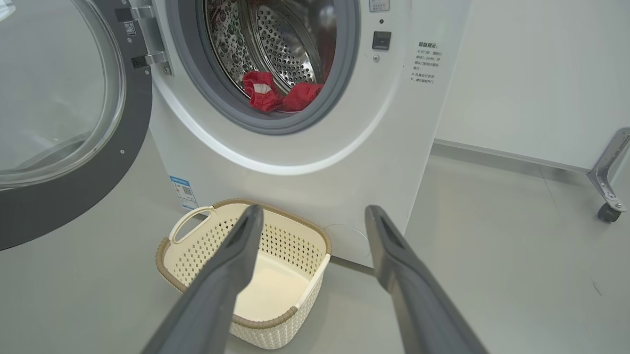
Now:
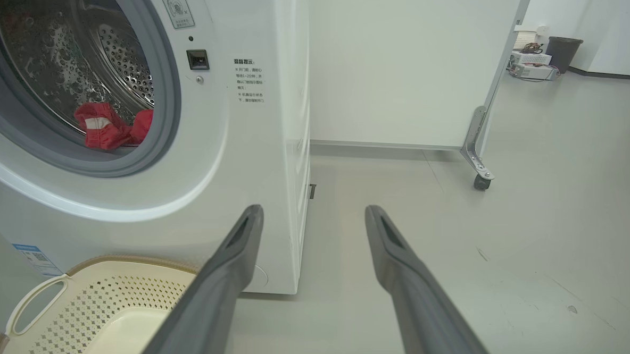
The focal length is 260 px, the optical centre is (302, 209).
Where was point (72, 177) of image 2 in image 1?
[236, 129]
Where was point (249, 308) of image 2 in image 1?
[341, 275]
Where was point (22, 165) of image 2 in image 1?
[200, 113]
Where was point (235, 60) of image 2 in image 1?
[420, 43]
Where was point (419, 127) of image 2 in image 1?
[545, 139]
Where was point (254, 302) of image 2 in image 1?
[346, 271]
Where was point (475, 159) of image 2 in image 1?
[605, 186]
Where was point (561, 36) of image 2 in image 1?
out of view
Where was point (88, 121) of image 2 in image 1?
[255, 85]
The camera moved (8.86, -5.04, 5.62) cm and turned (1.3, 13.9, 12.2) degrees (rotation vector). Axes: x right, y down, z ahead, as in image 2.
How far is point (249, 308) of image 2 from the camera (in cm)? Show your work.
In image 1: (341, 275)
Lens distortion: small
Corrected for the turn = (341, 275) rotated by (-1.3, -13.9, -12.2) degrees = (292, 277)
Disparity in x = 292 − 249 = 43 px
Pixels from centre = 292 − 302 = -10 px
Depth = (focal length × move right − pixels from centre × move ahead) / disparity = (260 × 8.86 − (-10) × 5.62) / 43 = (2303.6 − (-56.2)) / 43 = 2359.8 / 43 = 54.9 cm
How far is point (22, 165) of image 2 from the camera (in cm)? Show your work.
In image 1: (200, 113)
Lens distortion: too large to triangulate
Estimated depth ≈ 39.3 cm
